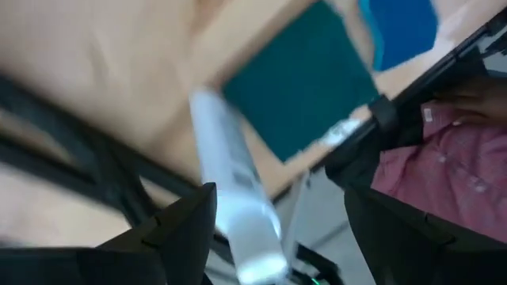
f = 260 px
In the pointing direction, the distance still to close between the jaws and the small white bottle is 3.2 cm.
The in-plane displacement between the gripper axis and the dark green cloth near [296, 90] amounts to 3.2 cm to the right and 1.7 cm up.
In the plane at right angles to the fingers, the tool must move to align with the small white bottle by 1.5 cm to the left and 4.0 cm down.
The approach-axis offset between the TCP and the dark green cloth is 17.7 cm.
